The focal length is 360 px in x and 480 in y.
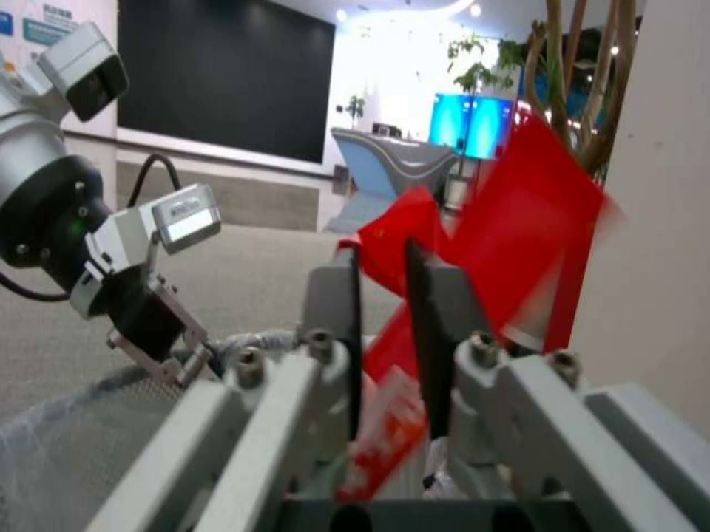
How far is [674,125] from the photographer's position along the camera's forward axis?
88.7 centimetres

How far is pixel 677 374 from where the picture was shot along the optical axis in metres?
0.859

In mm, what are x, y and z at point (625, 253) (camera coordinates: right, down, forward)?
(737, -24, 971)

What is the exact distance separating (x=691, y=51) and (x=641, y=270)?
413 mm

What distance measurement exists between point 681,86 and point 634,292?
400 millimetres

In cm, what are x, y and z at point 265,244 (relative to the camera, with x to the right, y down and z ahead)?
(-59.0, -10.1, 232.5)

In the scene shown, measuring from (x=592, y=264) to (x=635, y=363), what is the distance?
228 mm

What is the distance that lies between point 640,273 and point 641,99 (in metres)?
0.353

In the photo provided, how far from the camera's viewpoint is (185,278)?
157.9 centimetres

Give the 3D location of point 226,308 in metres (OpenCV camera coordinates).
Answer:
(-0.511, 0.127, 1.401)

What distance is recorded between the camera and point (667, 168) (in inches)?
35.23

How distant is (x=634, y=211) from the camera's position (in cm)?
95.4

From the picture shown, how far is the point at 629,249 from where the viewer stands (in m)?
0.960

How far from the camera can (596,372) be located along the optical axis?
1.020 m

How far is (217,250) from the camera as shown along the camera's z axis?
2.005m

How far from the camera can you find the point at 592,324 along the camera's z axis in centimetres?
103.7

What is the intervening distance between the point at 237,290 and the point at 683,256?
1513 millimetres

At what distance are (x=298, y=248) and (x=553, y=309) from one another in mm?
1549
